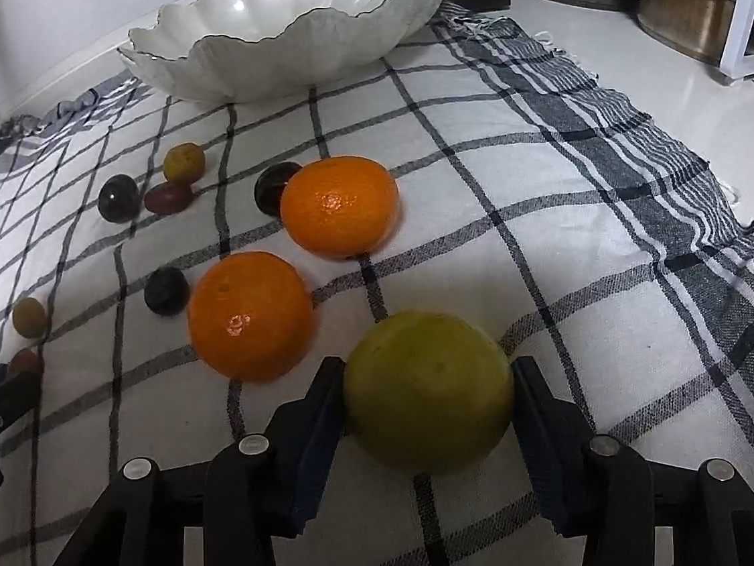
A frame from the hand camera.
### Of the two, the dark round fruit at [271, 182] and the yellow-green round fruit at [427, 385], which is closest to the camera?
the yellow-green round fruit

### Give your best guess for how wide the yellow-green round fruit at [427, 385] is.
4.2 cm

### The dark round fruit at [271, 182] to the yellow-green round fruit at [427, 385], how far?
12.8 cm

